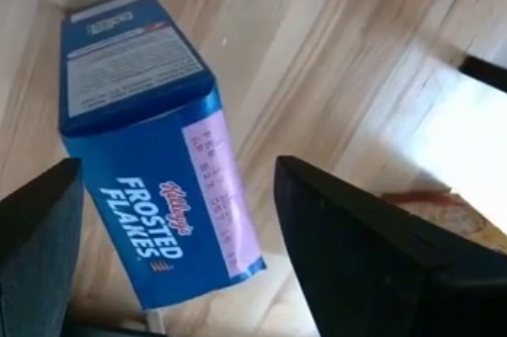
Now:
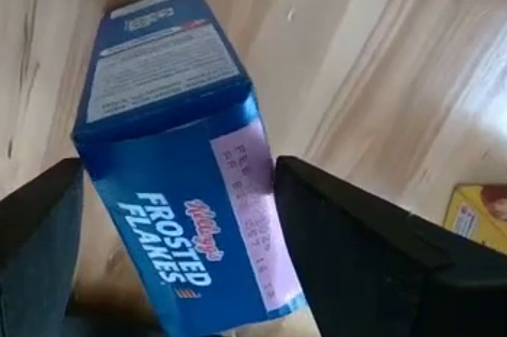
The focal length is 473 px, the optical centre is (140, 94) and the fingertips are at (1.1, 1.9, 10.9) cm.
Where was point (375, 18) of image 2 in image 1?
[298, 46]
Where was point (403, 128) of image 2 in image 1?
[318, 142]
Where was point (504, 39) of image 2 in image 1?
[399, 71]
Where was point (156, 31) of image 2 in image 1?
[119, 33]
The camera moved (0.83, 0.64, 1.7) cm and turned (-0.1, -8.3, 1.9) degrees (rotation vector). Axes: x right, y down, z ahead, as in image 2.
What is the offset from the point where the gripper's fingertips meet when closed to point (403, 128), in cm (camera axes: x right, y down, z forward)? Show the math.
In image 1: (318, 142)
Lens distortion: small
Without the rotation = (318, 142) rotated by (0.1, 8.3, -1.9) degrees = (403, 137)
Disparity in y = 137 - 128 = 9 px, too small to triangulate
Estimated depth ≈ 24.5 cm
Right of the camera = (x - centre x) · depth / focal length = (403 - 140) · 24.5 / 473 = 13.6 cm
Down from the camera = (y - centre y) · depth / focal length = (128 - 94) · 24.5 / 473 = 1.8 cm
From the fingertips = (right, down, depth) - fingertips = (13.6, 1.8, 24.5) - (1.1, 1.9, 10.9) = (12.5, -0.1, 13.6) cm
Between the fingers? no
